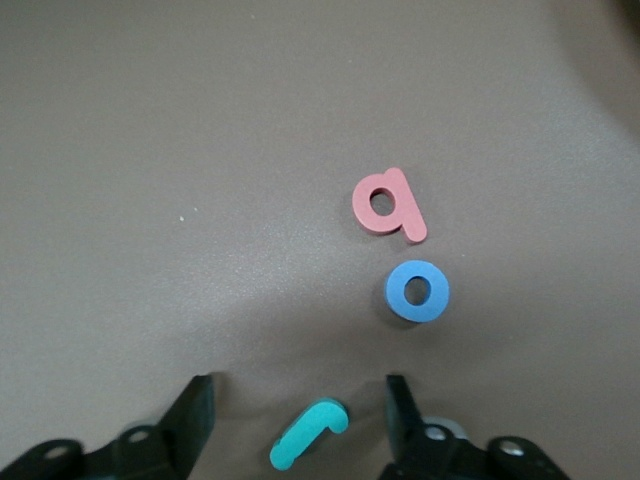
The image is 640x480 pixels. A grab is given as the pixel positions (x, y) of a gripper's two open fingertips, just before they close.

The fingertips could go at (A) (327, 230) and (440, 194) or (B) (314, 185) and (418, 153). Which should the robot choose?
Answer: A

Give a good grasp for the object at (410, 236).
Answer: [[331, 232], [436, 194]]

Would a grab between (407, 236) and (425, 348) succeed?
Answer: No

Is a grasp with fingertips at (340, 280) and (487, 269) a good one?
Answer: Yes

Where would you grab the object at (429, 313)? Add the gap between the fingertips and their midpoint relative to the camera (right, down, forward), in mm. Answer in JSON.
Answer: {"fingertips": [[361, 287], [471, 293]], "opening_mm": 45, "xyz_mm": [38, 19, 160]}

